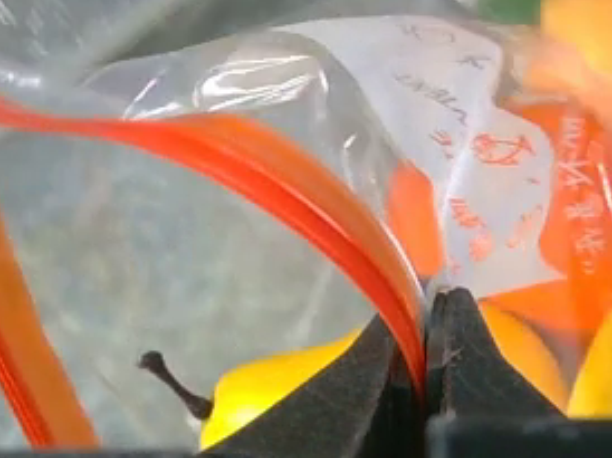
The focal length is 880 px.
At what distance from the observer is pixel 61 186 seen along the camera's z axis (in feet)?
1.270

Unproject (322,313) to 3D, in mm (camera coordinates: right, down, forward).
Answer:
(7, 31, 323)

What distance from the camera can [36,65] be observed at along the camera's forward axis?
1.281 feet

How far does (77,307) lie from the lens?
374 millimetres

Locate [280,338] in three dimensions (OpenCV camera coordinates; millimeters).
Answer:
(-8, 40, 330)

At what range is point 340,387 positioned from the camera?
0.098 metres

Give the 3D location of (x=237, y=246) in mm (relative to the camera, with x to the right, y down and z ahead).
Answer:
(-25, 7, 344)

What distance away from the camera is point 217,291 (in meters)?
0.345

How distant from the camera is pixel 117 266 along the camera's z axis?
36.8 cm

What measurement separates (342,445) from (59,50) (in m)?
0.336

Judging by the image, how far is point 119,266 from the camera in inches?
14.47

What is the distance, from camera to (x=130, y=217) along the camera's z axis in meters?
0.369

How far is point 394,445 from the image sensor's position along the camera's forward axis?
80 millimetres
